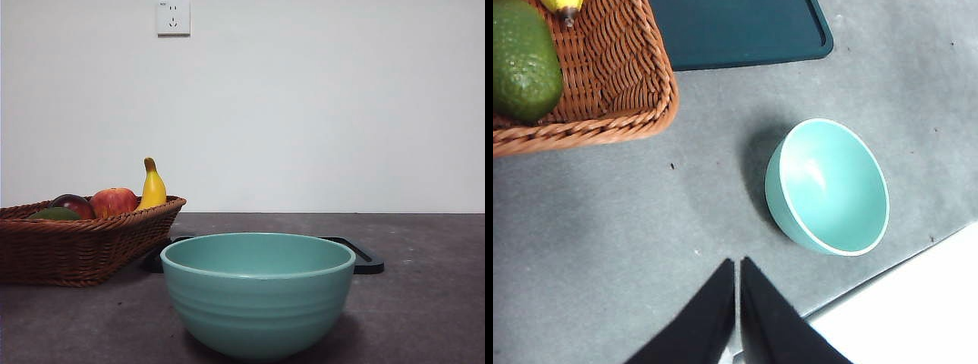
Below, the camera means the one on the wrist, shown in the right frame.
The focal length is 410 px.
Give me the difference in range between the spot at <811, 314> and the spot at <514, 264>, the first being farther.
approximately 10.7 cm
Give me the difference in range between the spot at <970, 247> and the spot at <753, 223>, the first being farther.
approximately 15.1 cm
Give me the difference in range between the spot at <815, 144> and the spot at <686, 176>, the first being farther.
approximately 5.7 cm
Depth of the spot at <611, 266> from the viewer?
approximately 29.1 cm
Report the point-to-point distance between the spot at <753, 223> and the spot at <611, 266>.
approximately 12.8 cm
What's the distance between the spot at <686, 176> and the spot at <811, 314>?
approximately 16.4 cm
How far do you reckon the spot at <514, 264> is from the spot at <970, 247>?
approximately 49.8 cm
